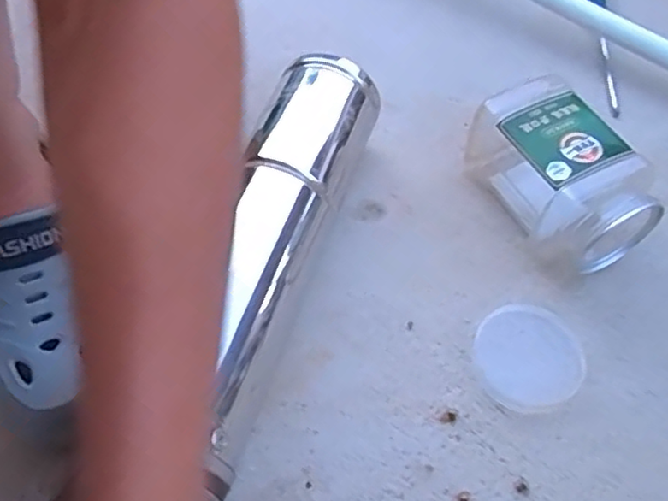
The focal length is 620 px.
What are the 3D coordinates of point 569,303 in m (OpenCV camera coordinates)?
(0.191, 0.043, 0.501)

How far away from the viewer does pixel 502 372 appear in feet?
1.534

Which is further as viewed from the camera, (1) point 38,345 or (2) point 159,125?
(1) point 38,345

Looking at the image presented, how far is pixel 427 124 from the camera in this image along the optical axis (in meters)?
0.628

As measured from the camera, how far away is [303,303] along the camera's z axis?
49.1cm

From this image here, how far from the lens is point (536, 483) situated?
425 mm

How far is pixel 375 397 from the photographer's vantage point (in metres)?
0.455

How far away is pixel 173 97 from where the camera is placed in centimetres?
22.6

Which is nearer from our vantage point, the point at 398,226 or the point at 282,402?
the point at 282,402

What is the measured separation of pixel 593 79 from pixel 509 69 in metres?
0.100

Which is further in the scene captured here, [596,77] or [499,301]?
[596,77]

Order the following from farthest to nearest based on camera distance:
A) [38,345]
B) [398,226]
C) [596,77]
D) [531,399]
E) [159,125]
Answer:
[596,77] → [398,226] → [531,399] → [38,345] → [159,125]

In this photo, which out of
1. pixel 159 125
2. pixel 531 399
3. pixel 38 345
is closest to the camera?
pixel 159 125

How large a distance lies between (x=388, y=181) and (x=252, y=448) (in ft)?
0.868

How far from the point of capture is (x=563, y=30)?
660 mm

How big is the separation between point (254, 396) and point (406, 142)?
0.288m

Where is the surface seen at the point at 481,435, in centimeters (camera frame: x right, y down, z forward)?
(10.5, 13.2, 44.2)

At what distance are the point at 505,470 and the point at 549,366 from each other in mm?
89

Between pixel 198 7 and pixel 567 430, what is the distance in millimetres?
380

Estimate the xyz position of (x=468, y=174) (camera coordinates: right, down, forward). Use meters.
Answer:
(0.123, -0.069, 0.567)

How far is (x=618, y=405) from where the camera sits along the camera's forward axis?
46.0 centimetres

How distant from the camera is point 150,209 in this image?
0.235 meters

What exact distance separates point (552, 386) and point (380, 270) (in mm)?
161
